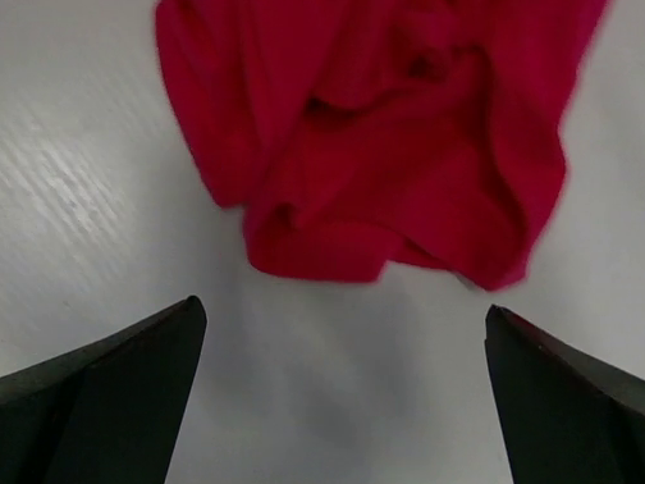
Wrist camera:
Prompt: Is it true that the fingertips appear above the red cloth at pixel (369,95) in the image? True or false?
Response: False

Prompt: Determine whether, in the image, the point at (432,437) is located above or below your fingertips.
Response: Below

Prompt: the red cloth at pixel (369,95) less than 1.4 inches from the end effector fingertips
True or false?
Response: False

